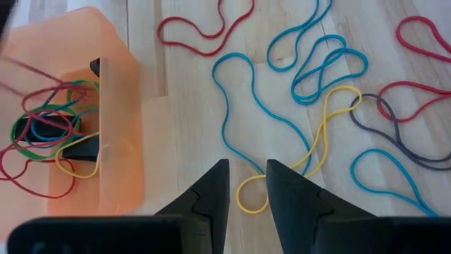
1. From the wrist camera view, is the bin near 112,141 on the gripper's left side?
Yes.
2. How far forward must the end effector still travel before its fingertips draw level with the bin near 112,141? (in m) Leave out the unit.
0.067
